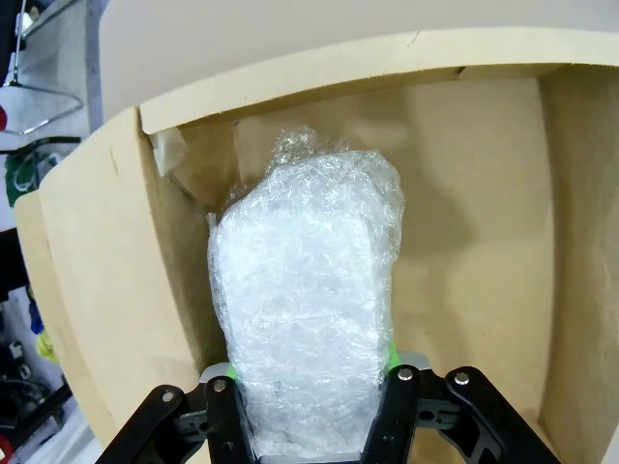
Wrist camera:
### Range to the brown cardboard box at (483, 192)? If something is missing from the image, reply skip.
6.9 inches.

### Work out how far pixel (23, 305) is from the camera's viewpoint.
56.3 inches.

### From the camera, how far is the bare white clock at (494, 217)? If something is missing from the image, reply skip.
skip

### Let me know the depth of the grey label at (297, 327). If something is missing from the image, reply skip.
skip

